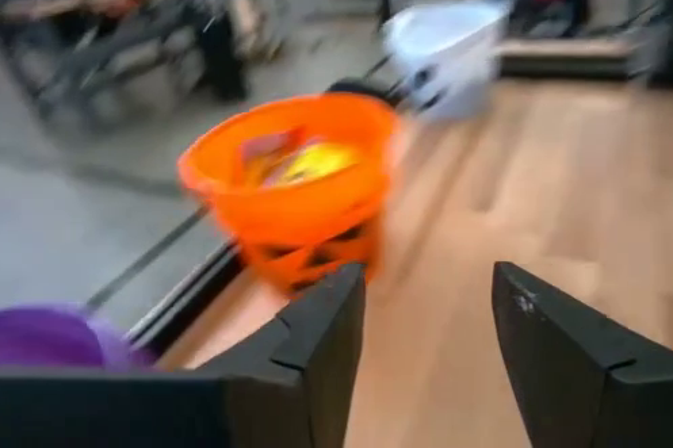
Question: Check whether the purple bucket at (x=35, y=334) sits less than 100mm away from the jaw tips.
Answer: No.

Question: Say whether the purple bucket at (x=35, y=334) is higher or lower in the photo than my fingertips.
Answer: Lower.

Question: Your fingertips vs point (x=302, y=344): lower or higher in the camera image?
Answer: Higher.

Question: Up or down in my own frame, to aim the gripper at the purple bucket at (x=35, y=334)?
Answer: Down.

